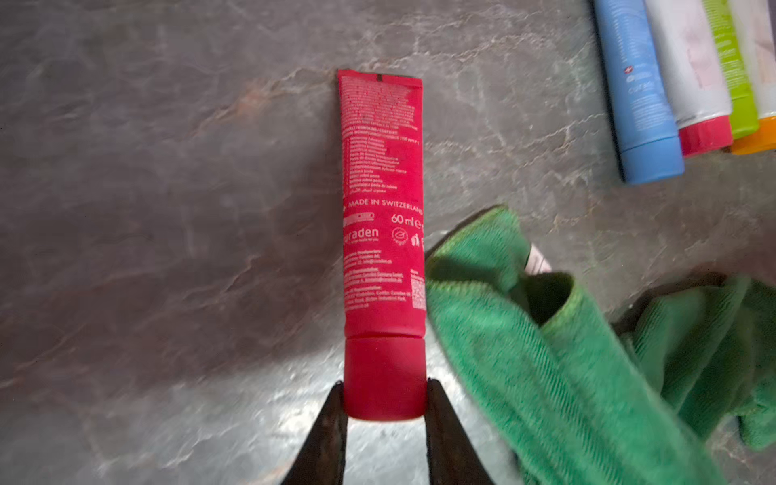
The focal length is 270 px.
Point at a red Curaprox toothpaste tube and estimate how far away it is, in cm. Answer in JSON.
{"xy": [381, 100], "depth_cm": 13.0}
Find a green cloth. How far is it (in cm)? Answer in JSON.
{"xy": [567, 389], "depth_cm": 12.6}
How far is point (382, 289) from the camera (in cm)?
9.1
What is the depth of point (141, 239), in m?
0.122
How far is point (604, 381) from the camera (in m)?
0.124
